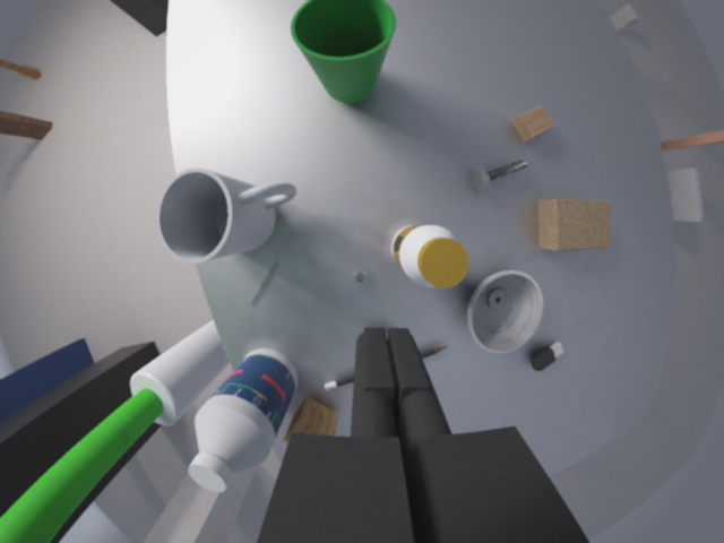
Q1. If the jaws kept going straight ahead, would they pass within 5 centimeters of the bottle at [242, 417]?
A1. No.

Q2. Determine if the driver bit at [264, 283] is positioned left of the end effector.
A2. Yes.

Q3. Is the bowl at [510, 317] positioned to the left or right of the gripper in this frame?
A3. right

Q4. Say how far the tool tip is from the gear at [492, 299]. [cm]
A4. 20

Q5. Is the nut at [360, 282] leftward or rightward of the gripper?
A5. left

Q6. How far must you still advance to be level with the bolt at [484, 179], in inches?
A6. 6

